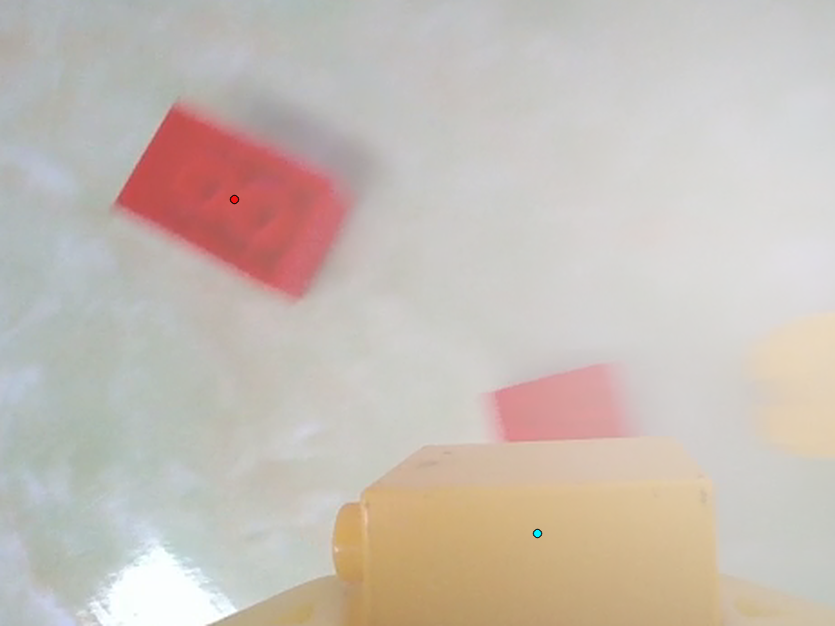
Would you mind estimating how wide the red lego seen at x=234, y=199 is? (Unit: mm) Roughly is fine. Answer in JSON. {"estimate_mm": 32}
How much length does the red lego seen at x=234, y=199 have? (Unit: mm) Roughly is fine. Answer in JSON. {"estimate_mm": 51}
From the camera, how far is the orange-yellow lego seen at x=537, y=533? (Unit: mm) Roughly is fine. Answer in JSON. {"estimate_mm": 72}
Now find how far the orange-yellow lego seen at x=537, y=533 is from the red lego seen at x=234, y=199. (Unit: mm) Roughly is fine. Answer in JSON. {"estimate_mm": 138}
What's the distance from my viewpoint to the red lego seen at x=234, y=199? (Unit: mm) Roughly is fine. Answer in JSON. {"estimate_mm": 176}
